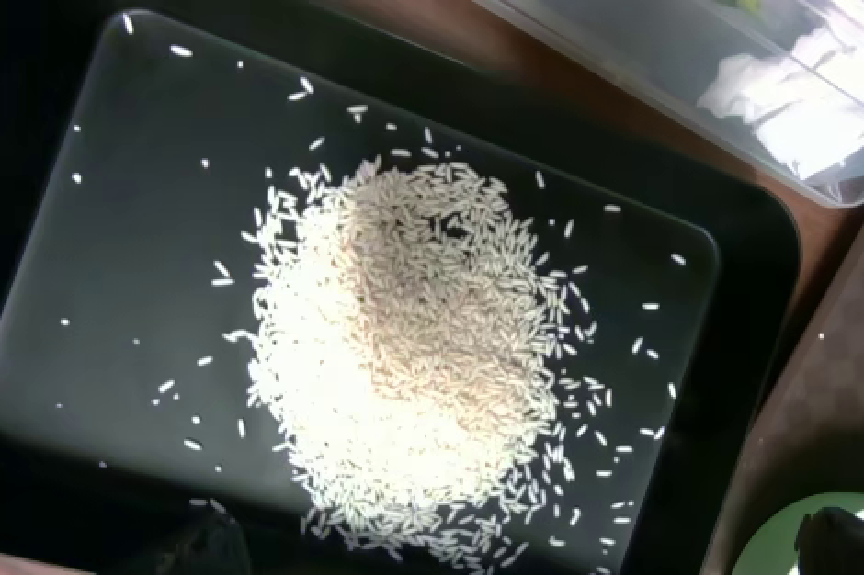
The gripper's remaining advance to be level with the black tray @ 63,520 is 7.9 centimeters.
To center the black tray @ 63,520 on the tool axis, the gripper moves 15.3 centimeters to the left and 7.2 centimeters down.
